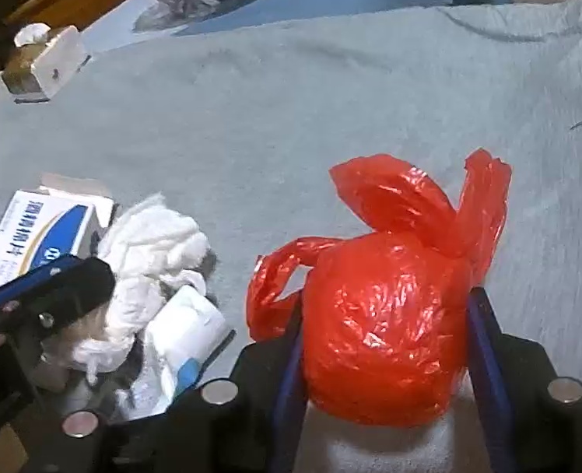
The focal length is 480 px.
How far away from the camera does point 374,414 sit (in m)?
0.10

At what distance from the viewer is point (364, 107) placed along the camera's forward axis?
0.911ft

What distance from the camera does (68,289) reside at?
0.521 feet

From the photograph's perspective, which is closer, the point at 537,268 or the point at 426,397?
the point at 426,397

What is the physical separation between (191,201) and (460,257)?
0.628 feet

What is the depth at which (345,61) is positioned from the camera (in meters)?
0.31

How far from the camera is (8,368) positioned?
0.11 meters

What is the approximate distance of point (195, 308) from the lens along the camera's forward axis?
191 millimetres

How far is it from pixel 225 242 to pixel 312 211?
47mm

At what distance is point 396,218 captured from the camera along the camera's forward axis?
0.410ft

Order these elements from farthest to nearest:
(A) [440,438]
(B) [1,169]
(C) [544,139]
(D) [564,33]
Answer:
(B) [1,169] → (D) [564,33] → (C) [544,139] → (A) [440,438]

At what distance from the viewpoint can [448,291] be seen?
0.357 ft

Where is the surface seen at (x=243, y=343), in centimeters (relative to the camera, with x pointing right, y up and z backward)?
(-2.1, -4.5, -19.7)

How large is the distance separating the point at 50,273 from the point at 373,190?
0.435 ft

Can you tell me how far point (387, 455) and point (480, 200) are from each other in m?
0.09

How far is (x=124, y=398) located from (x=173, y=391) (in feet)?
0.10

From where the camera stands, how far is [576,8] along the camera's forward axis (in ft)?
0.79

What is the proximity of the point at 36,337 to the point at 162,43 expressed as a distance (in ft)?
1.34

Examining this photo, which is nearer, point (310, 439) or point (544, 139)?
point (310, 439)

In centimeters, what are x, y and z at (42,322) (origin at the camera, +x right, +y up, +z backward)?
(-8.6, -3.1, -14.7)

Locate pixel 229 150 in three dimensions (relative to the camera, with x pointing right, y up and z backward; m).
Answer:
(-0.039, 0.053, -0.299)

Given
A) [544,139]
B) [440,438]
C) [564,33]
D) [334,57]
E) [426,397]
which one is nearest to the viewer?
[426,397]

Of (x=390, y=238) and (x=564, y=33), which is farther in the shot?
(x=564, y=33)
